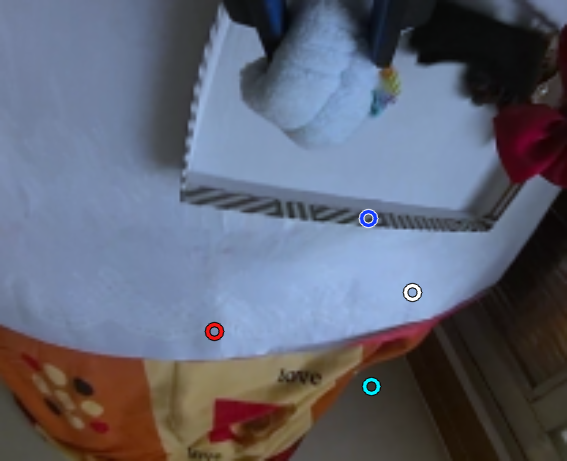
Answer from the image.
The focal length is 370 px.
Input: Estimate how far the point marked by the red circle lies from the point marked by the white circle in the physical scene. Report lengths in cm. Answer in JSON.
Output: {"value_cm": 23.2}
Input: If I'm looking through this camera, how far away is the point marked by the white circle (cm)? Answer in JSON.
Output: {"value_cm": 41.8}
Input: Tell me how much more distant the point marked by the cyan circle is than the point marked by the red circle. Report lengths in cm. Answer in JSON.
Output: {"value_cm": 37.4}
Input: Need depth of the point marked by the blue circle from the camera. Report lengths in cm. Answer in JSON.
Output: {"value_cm": 31.9}
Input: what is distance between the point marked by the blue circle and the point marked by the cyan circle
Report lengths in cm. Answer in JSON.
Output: {"value_cm": 55.9}
